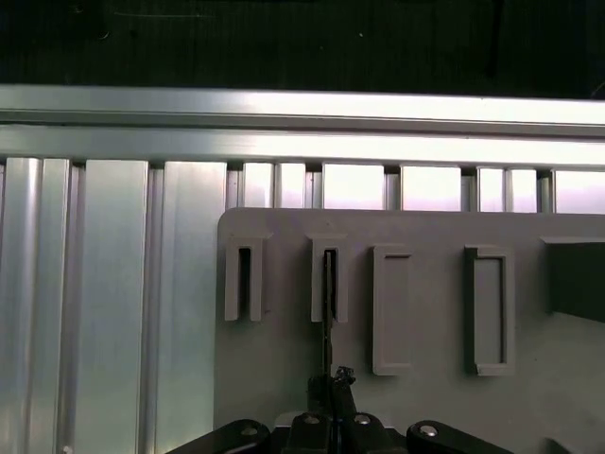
| point (x=255, y=83) farther than point (x=20, y=319) by | 81.9 cm. |
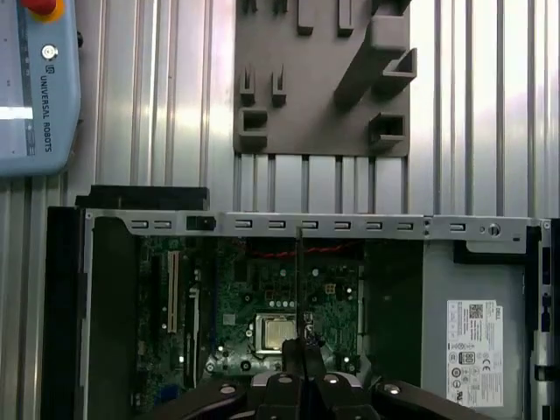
| point (x=130, y=158) farther than point (x=477, y=367) by | 14.4 cm. |
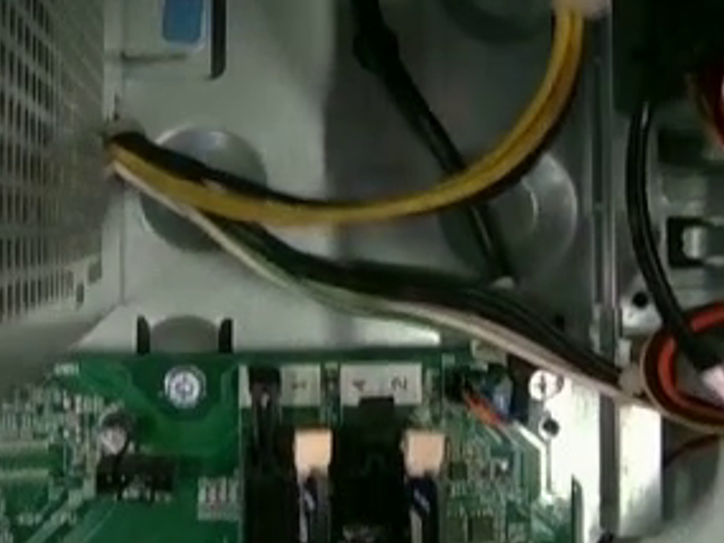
| point (x=280, y=419) farther than point (x=102, y=181) by | 3.0 cm. |
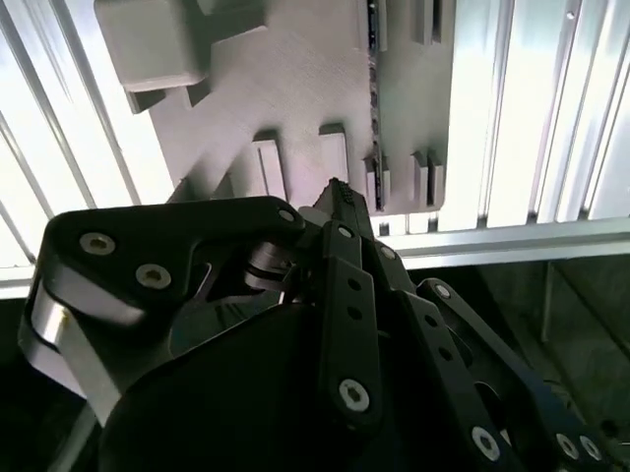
| point (x=529, y=285) farther than point (x=133, y=96) by | 109.1 cm. |
